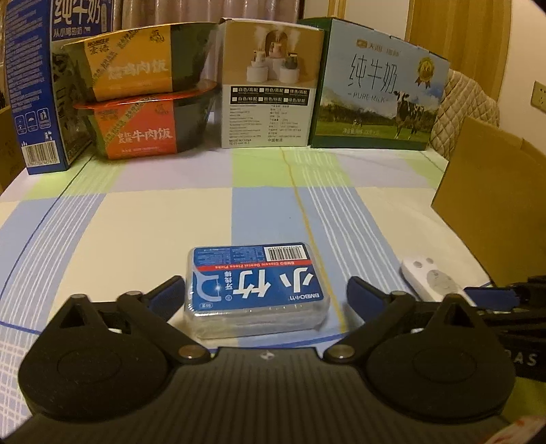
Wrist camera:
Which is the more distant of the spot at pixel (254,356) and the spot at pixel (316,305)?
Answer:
The spot at pixel (316,305)
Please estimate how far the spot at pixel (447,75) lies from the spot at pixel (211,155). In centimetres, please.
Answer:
~44.9 centimeters
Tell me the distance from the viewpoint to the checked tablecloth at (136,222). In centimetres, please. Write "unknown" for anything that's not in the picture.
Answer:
~21.4 centimeters
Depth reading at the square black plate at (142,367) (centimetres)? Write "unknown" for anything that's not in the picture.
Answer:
unknown
